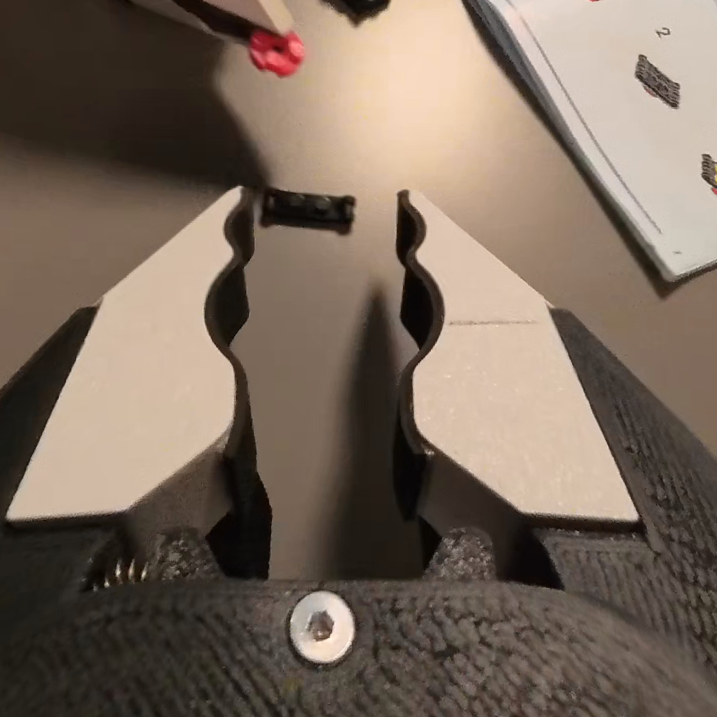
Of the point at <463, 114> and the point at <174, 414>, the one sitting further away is the point at <463, 114>.
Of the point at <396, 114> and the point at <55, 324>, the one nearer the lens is the point at <55, 324>.
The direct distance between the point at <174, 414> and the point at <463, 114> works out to 15.3 cm.
